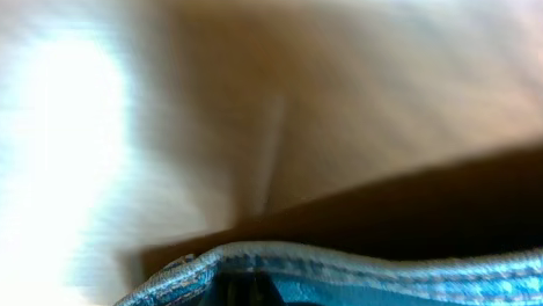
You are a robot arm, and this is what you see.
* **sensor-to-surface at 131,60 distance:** 5.9 cm
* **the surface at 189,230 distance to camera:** 8.6 cm
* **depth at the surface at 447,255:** 9.7 cm
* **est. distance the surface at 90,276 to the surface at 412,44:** 9.3 cm
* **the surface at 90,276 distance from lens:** 9.6 cm
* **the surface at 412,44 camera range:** 6.3 cm
